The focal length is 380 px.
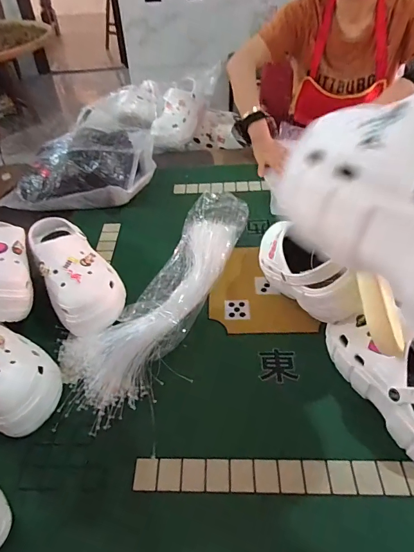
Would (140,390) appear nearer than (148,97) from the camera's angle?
Yes

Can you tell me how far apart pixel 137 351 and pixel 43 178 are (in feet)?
1.738

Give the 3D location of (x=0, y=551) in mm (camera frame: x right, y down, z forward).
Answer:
(-241, 321, 428)

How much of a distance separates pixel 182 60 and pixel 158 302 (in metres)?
2.355

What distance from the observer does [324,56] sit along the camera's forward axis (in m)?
1.025

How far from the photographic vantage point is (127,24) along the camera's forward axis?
7.644ft

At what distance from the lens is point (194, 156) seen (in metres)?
1.067

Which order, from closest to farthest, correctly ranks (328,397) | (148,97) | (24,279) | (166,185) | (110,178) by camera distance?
1. (328,397)
2. (24,279)
3. (110,178)
4. (166,185)
5. (148,97)

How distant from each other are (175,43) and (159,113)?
1.683 m

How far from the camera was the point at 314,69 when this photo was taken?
1048 mm

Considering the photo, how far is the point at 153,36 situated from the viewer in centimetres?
238.0

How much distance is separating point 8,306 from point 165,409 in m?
0.291

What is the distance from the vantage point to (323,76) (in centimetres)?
104.5

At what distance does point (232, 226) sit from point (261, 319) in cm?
22.5

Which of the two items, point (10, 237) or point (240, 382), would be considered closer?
point (240, 382)

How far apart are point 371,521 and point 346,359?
1.113ft

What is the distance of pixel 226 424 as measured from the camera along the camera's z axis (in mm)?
528

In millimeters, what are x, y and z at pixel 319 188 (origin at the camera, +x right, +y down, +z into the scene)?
(82, -64, 281)

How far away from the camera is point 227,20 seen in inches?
94.48

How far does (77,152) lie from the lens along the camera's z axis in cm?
87.2

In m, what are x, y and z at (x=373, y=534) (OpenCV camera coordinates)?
(0.285, 0.444, 0.643)

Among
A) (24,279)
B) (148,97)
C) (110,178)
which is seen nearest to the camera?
(24,279)

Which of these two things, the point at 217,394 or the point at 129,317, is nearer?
the point at 217,394
